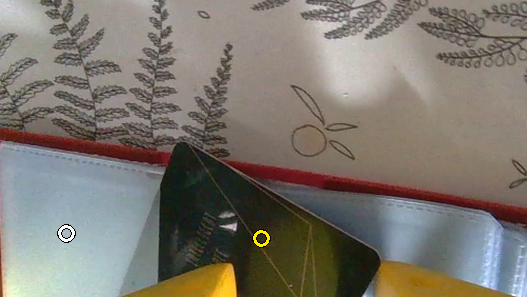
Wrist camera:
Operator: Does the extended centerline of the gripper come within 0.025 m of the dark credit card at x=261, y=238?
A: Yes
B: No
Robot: A
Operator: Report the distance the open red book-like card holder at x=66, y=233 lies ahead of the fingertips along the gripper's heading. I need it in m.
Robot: 0.02 m
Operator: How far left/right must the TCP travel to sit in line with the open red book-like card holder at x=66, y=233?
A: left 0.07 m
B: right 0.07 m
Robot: A
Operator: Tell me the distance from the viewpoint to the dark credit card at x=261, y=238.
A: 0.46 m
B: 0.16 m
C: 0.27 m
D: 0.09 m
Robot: D
